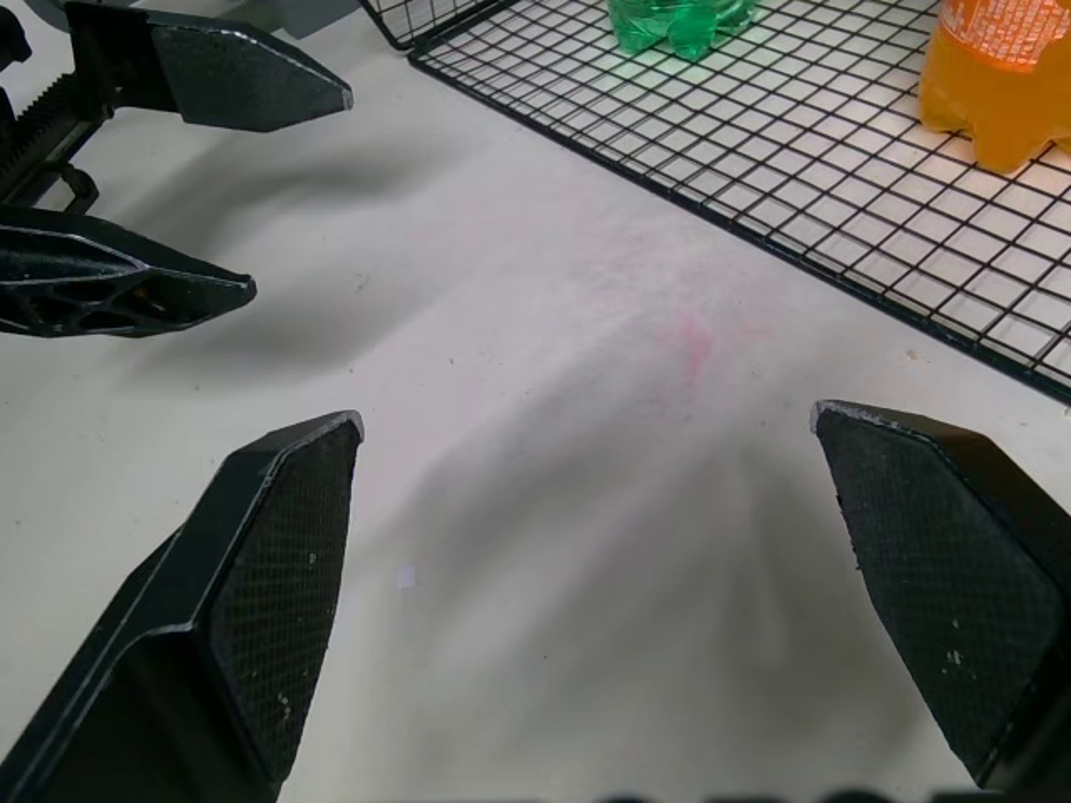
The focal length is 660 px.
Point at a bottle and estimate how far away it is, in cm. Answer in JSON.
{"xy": [693, 25], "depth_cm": 24.9}
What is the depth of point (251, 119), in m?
0.180
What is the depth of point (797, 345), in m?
0.167
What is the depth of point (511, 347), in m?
0.187
